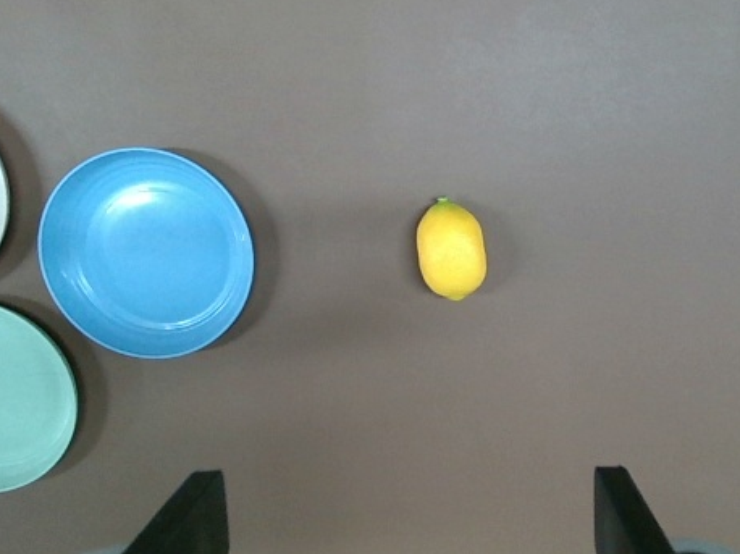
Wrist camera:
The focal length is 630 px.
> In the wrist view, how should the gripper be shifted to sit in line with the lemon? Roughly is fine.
Right: 1 centimeter / up: 2 centimeters.
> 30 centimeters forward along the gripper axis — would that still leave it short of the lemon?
Yep.
